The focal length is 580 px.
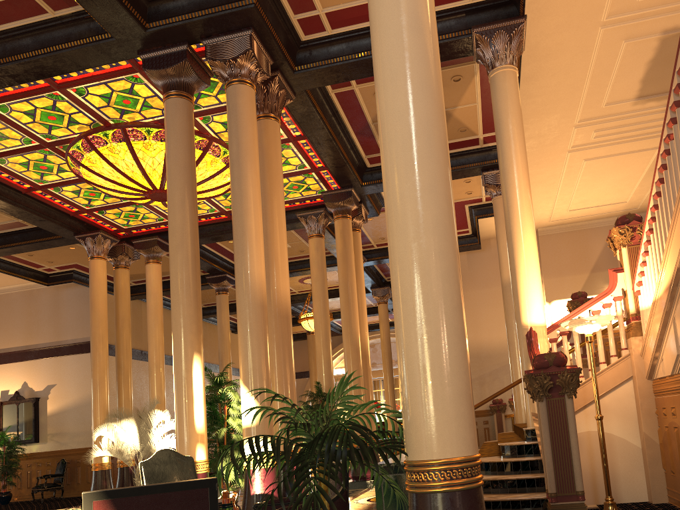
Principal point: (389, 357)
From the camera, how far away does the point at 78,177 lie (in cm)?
1043

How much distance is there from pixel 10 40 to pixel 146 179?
297 centimetres

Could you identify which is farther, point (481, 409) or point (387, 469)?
point (481, 409)

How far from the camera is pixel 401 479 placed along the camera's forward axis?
12.1 ft

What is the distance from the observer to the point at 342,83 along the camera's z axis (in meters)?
8.56

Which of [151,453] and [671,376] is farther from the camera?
[151,453]

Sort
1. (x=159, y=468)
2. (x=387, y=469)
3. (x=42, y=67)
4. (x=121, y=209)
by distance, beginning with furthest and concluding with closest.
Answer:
(x=121, y=209)
(x=42, y=67)
(x=159, y=468)
(x=387, y=469)

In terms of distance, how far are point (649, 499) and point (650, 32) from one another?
651cm

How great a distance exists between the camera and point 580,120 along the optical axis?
10550 millimetres

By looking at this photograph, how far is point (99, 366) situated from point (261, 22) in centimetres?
832

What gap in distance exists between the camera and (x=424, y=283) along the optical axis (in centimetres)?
270

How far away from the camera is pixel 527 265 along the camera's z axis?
22.5 feet

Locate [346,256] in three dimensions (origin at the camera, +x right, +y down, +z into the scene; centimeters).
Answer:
(-79, -201, 1149)

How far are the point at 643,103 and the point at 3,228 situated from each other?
43.4 ft

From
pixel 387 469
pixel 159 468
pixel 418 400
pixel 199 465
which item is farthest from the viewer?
pixel 199 465

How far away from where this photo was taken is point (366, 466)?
10.6 feet

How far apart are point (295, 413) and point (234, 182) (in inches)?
184

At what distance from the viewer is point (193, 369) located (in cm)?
668

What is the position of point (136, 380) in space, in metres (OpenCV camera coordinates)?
(-7.93, 0.71, 18.41)

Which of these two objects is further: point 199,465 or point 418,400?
point 199,465

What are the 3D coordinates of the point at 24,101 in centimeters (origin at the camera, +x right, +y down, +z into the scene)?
(-520, -366, 823)

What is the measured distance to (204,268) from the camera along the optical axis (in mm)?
15879

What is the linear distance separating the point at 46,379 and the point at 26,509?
4.54 meters
